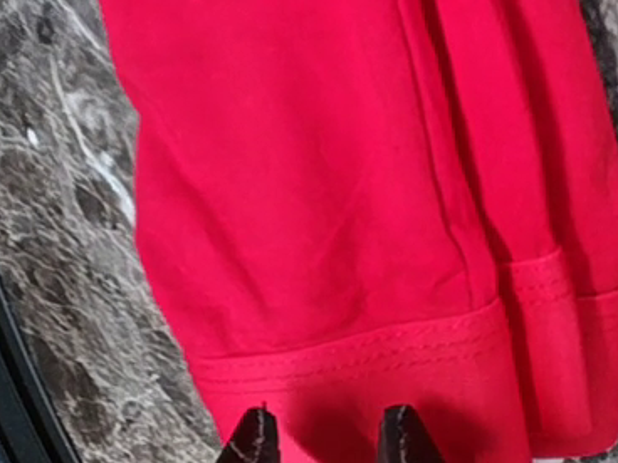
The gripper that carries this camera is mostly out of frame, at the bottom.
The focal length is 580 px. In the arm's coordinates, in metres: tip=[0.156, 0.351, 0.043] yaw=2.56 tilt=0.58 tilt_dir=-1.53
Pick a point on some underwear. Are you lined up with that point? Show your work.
Underwear: at (341, 101)
Spot straight below the gripper: (334, 451)
Error right in the picture ≈ 0.002 m
Error up in the picture ≈ 0.063 m
Picture right, in the arm's axes = (cos(yaw), sin(yaw)) = (cos(2.56), sin(2.56)) = (-0.836, 0.549)
Picture up, in the arm's axes = (-sin(yaw), cos(yaw)) = (-0.549, -0.836)
Move = error right × picture right + error up × picture up = 0.002 × (-0.836, 0.549) + 0.063 × (-0.549, -0.836) = (-0.036, -0.052) m
New position = tip + move = (0.156, 0.351) + (-0.036, -0.052) = (0.120, 0.299) m
Distance to move = √((-0.036)² + (-0.052)²) = 0.063 m
Lined up (within 0.02 m)? 0.063 ≥ 0.02, so no
